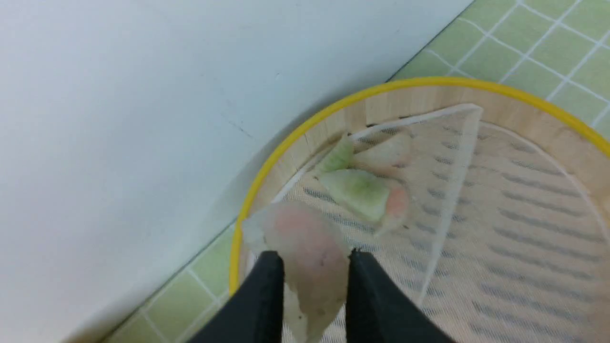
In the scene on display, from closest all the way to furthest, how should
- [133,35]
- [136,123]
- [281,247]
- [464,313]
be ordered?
[281,247] → [133,35] → [136,123] → [464,313]

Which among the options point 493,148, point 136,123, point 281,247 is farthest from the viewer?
point 493,148

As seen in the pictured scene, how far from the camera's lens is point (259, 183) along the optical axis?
11.51 inches

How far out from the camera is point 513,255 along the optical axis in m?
0.284

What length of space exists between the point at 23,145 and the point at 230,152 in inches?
5.31

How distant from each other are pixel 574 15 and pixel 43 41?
424 mm

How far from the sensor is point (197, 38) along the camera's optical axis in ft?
0.647

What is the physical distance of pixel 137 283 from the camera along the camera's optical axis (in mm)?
321

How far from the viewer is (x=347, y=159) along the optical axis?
0.323 m

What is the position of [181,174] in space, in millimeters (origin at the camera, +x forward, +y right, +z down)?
(268, -78, -2)

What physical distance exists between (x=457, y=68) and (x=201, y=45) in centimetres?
26.2

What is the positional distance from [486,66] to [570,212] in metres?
0.155

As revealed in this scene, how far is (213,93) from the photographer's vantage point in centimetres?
23.4

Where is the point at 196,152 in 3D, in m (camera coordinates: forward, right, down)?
(0.264, -0.068, -0.015)

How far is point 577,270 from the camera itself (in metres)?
0.272

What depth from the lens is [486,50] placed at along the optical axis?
388mm

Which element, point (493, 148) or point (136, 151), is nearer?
point (136, 151)

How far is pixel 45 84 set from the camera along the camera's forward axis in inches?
6.28

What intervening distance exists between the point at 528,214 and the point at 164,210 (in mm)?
243

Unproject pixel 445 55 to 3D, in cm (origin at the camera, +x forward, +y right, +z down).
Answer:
(39.3, 12.6, -11.1)

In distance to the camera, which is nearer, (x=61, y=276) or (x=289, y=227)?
(x=289, y=227)

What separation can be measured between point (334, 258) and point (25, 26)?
125 mm

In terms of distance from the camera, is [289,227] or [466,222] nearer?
[289,227]
